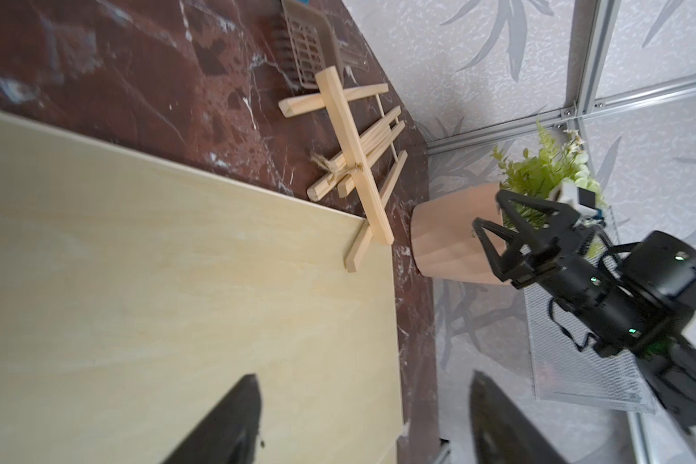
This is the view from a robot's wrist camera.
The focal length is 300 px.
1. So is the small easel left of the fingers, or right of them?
left
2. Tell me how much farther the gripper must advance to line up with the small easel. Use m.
0.312 meters
